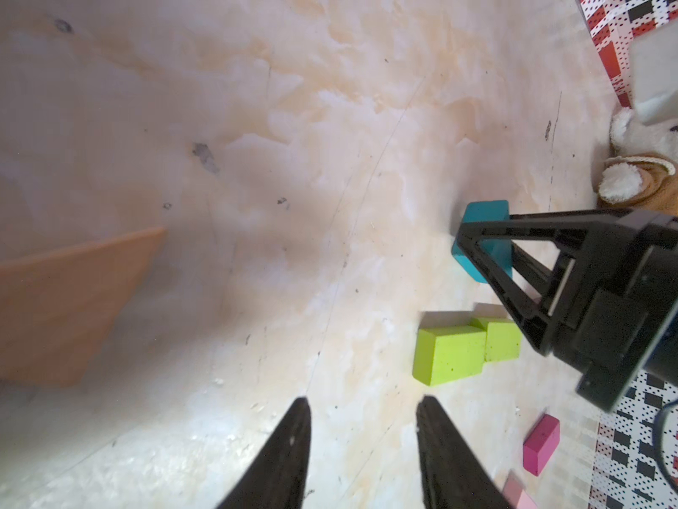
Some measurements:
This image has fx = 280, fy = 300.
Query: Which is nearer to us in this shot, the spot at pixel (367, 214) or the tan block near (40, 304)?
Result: The tan block near (40, 304), by the look of it.
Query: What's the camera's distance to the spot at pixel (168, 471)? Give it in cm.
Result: Depth: 11.0cm.
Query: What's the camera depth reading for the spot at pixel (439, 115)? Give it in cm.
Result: About 17.7cm.
